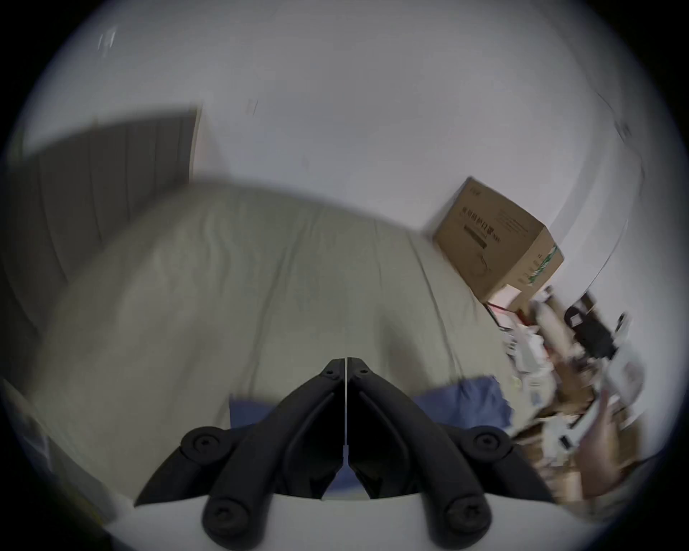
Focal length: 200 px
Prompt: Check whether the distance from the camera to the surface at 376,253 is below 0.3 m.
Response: no

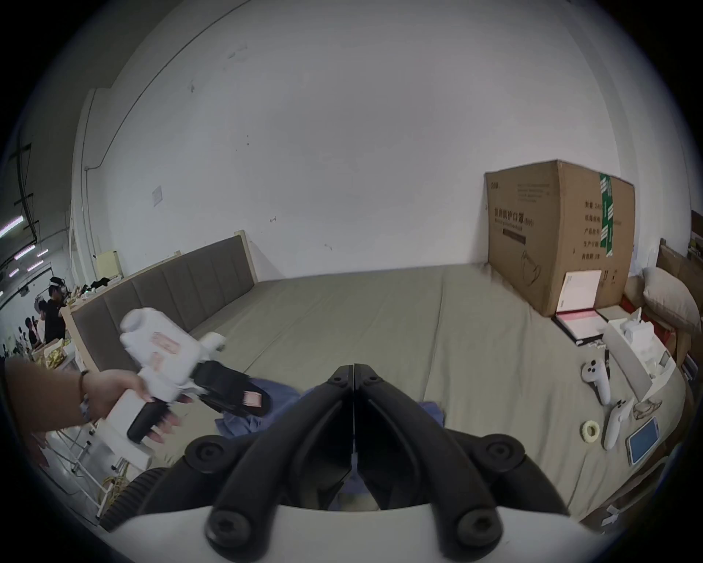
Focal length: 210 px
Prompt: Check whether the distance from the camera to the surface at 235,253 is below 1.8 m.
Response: yes

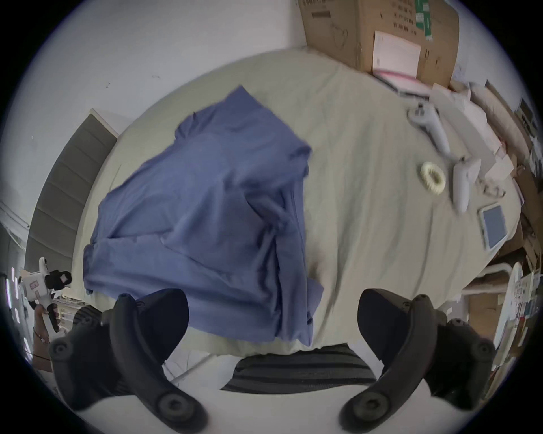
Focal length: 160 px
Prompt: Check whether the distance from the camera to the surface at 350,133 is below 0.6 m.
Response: yes

